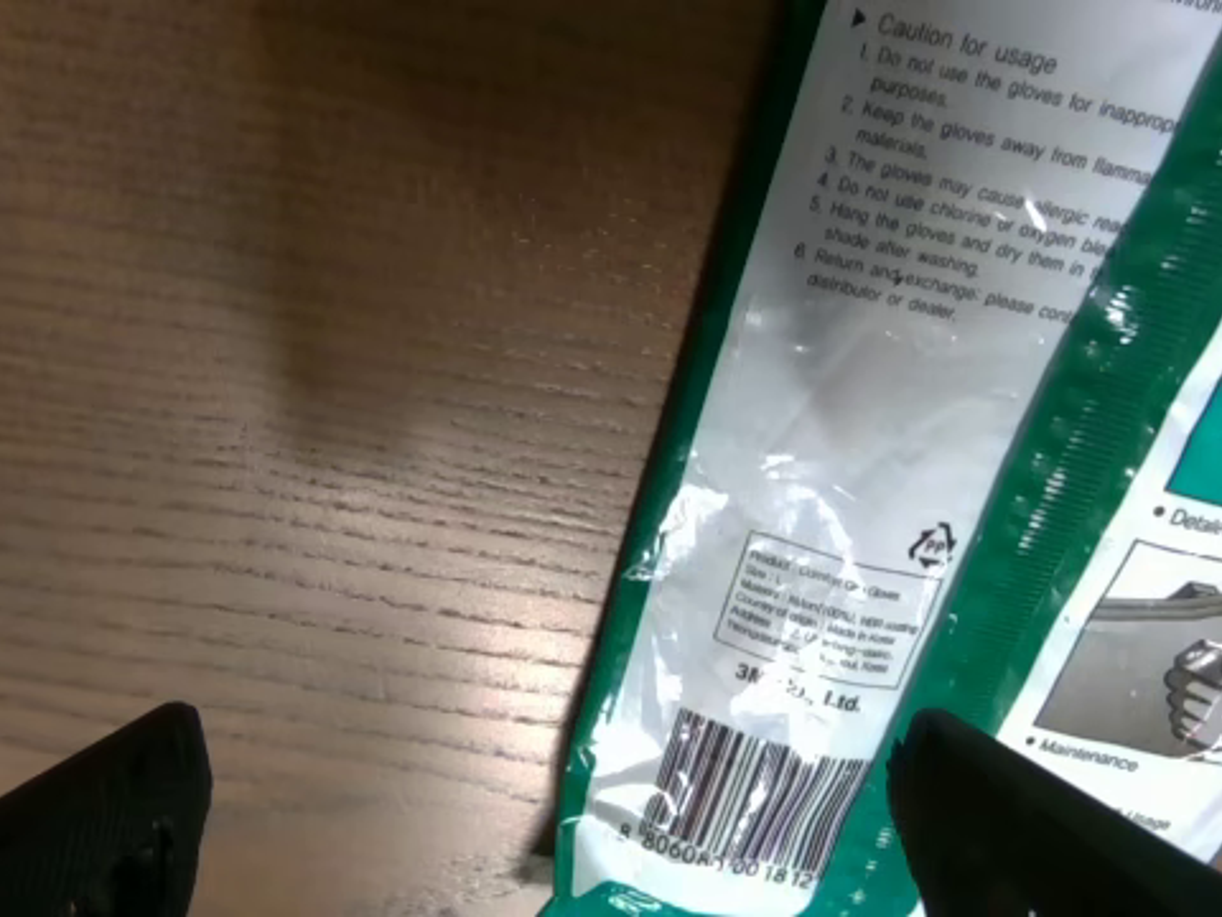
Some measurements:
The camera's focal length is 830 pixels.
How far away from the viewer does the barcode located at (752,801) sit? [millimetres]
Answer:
The depth is 152 millimetres.
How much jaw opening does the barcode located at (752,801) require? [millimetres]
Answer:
Around 35 millimetres, I'd say.
